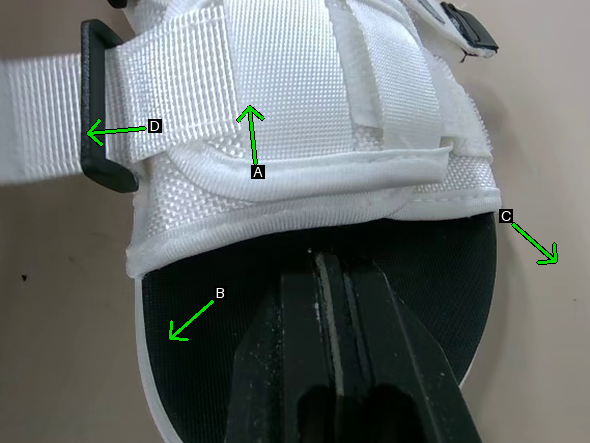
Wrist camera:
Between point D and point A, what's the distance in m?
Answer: The distance of point D from point A is about 0.032 meters.
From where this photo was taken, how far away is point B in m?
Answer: Point B has a depth from the camera of 0.088 meters.
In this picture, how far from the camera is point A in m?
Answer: The camera is separated from point A by 0.083 meters.
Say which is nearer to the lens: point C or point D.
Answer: Checking point C against point D, the one with less depth is point D.
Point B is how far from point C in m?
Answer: Point B lies at a distance from point C of about 0.113 meters.
